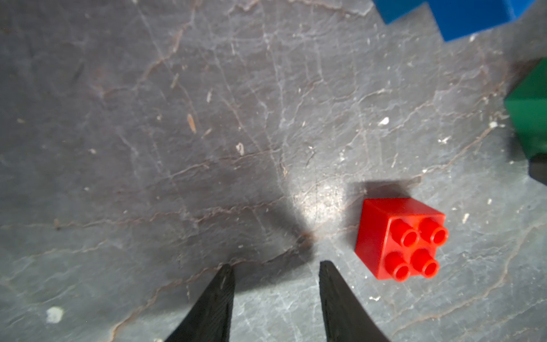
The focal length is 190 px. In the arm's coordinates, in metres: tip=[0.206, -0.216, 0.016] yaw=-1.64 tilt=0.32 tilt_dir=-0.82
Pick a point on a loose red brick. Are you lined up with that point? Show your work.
Loose red brick: at (399, 239)
Where the gripper would land: (273, 265)
Gap right in the image: about 0.053 m
Gap up in the image: about 0.022 m
Image right, in the arm's axes = (cos(yaw), sin(yaw)) = (cos(-1.64), sin(-1.64)) = (-0.069, -0.998)
Image up, in the arm's axes = (-sin(yaw), cos(yaw)) = (0.998, -0.069)
Move = gap right * image right + gap up * image up = 0.053 * (-0.069, -0.998) + 0.022 * (0.998, -0.069) = (0.018, -0.054) m
New position = tip + move = (0.206, -0.216) + (0.018, -0.054) = (0.224, -0.270) m
Length of the move = sqrt(0.018^2 + (-0.054)^2) = 0.057 m
Lined up (within 0.02 m)? 0.057 >= 0.02, so no
